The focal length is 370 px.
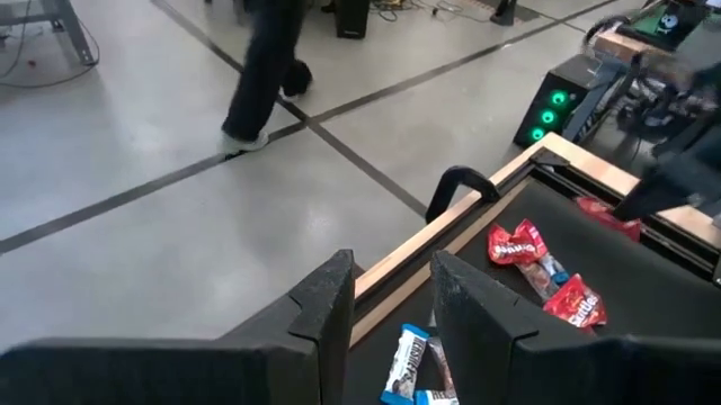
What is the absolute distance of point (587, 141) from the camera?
2.153 metres

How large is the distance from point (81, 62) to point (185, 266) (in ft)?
6.274

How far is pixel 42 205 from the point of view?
5.127 feet

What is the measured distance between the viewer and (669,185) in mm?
381

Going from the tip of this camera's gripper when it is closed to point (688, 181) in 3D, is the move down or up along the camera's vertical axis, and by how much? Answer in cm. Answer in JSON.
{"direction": "up", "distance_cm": 4.0}

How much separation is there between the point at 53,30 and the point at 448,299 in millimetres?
3578

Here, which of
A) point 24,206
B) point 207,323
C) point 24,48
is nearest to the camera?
point 207,323

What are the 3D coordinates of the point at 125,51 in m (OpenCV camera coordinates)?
(-1.697, -1.107, 2.581)

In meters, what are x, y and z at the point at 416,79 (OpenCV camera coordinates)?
(0.412, -0.975, 2.807)

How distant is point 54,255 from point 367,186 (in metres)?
1.354

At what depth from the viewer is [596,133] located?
7.574 feet

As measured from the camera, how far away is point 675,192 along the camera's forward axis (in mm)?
381

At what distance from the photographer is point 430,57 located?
3.114 m

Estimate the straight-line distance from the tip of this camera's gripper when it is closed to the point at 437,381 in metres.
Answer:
0.346

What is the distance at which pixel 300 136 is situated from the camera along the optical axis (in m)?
2.125

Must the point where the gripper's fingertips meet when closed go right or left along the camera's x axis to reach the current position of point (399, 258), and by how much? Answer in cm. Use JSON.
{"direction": "right", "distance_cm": 4.0}

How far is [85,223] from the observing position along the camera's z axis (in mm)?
1523

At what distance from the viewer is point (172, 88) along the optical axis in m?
2.330

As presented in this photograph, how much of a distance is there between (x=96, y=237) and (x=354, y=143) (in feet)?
4.376

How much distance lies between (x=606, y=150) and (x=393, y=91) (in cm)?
142.5

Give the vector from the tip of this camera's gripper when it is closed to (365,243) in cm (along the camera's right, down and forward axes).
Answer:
(0.2, 15.1, 152.9)

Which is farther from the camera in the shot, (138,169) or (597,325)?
(138,169)

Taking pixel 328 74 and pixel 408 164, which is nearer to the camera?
pixel 408 164

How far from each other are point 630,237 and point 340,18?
10.187 ft

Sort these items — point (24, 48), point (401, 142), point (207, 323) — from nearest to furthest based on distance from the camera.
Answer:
point (207, 323) → point (401, 142) → point (24, 48)

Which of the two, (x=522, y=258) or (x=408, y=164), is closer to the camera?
(x=522, y=258)

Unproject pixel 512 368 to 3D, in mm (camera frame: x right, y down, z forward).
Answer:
(25, 28, 62)
